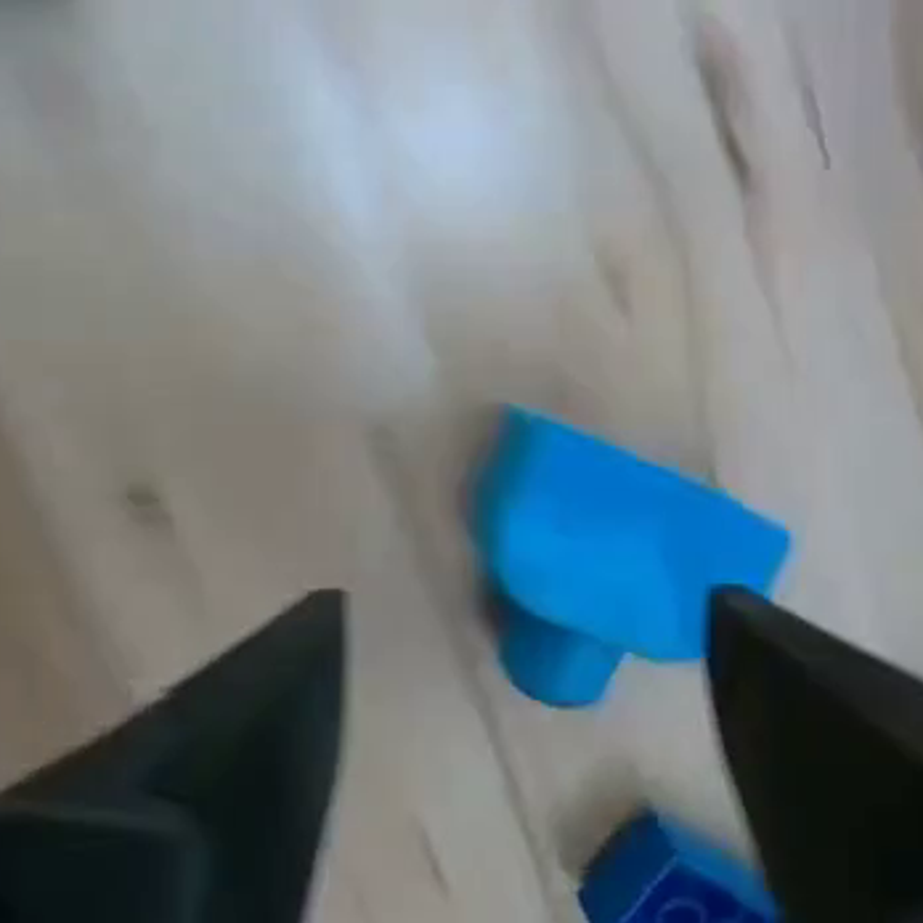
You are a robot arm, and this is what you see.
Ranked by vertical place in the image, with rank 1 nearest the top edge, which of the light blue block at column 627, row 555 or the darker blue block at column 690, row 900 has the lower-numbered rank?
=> the light blue block
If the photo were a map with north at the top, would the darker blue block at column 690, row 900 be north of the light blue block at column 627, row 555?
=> no
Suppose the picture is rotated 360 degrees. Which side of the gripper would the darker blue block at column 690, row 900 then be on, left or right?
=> right
